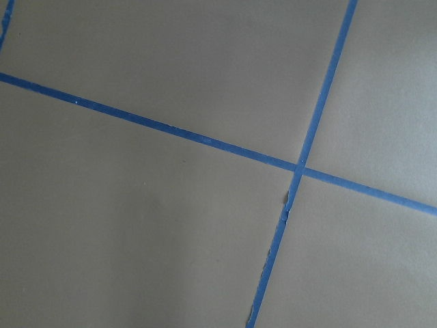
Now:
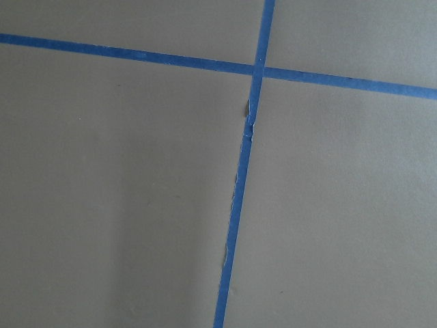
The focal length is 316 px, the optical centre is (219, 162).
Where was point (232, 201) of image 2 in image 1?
[262, 270]
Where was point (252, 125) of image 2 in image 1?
[288, 211]
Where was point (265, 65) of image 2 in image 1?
[306, 166]
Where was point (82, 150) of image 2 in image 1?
[142, 210]
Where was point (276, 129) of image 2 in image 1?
[307, 217]
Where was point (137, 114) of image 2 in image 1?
[195, 187]
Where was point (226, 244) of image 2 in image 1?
[252, 306]
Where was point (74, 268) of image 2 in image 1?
[115, 310]
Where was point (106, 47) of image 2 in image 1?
[178, 128]
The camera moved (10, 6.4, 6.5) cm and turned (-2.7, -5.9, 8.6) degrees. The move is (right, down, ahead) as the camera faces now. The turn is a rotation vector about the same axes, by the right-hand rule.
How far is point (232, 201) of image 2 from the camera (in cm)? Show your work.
Match in image 1: (262, 270)
Lens distortion: small
Corrected for the turn = (262, 270) rotated by (2.7, 5.9, -8.6) degrees = (310, 246)
Disparity in x = 310 - 232 = 78 px
Pixels from centre = 310 - 219 = 91 px
Depth = (focal length · move right - pixels from centre · move ahead) / disparity = (316 · 10 - 91 · 6.5) / 78 = (3160 - 591.5) / 78 = 2568.5 / 78 = 32.9 cm
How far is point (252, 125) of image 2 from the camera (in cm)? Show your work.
Match in image 1: (288, 211)
Lens distortion: small
Corrected for the turn = (288, 211) rotated by (2.7, 5.9, -8.6) degrees = (328, 184)
Disparity in x = 328 - 252 = 76 px
Pixels from centre = 328 - 219 = 109 px
Depth = (focal length · move right - pixels from centre · move ahead) / disparity = (316 · 10 - 109 · 6.5) / 76 = (3160 - 708.5) / 76 = 2451.5 / 76 = 32.3 cm
